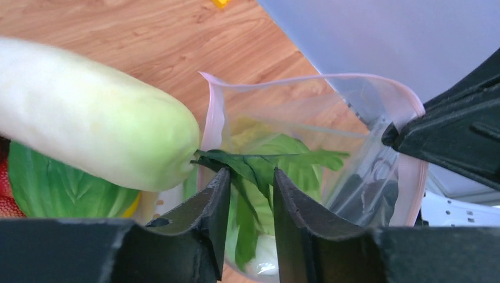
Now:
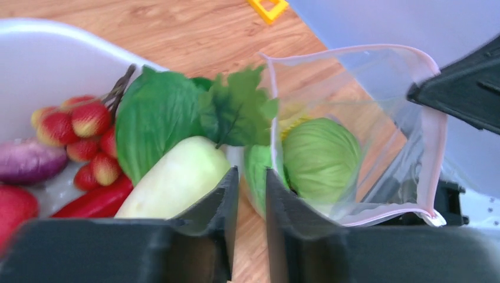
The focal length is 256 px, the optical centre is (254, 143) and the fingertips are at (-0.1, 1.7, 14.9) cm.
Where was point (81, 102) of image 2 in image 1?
out of view
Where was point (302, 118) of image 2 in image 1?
[258, 132]
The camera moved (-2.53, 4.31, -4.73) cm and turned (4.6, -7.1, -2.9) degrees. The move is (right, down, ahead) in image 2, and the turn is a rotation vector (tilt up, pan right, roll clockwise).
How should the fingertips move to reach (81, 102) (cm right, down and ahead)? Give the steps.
In image 1: out of view, so can't triangulate
Estimated depth ~ 27.9 cm
Right of the camera ~ -19.2 cm
Down from the camera ~ -4.6 cm
Offset = (right, down, depth) - fingertips = (-19.2, -4.6, 27.9) - (-0.1, 1.7, 14.9) = (-19.1, -6.3, 13.0) cm
Between the fingers? no
